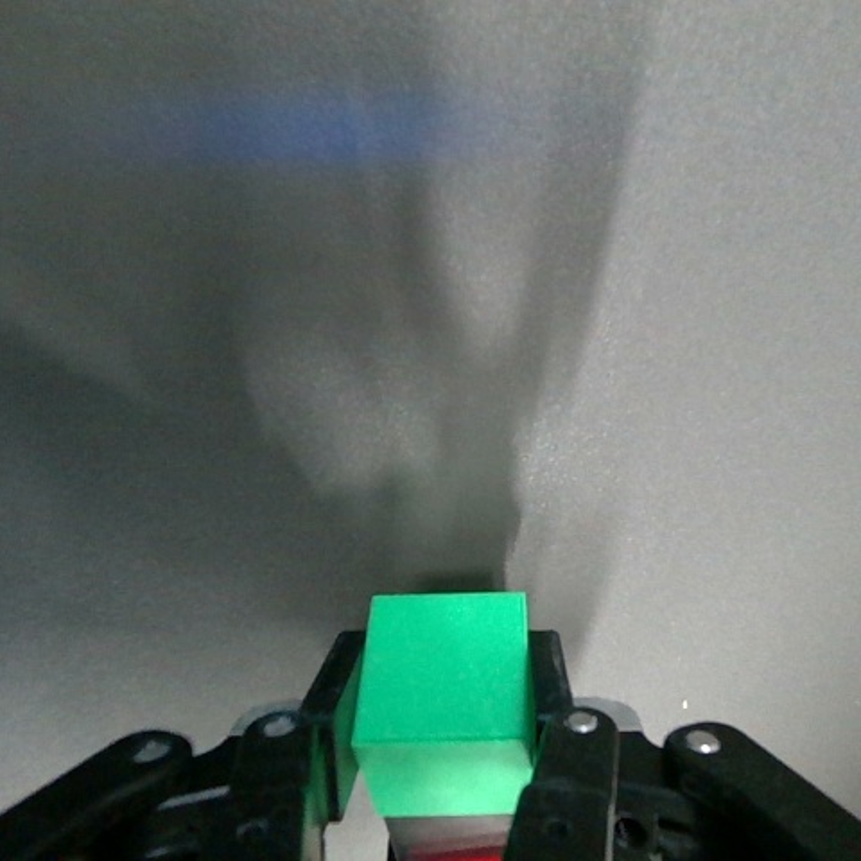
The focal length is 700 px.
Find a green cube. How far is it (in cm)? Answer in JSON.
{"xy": [445, 725], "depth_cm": 12.8}
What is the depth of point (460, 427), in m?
0.147
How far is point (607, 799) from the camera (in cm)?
9.2
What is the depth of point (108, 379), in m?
0.129
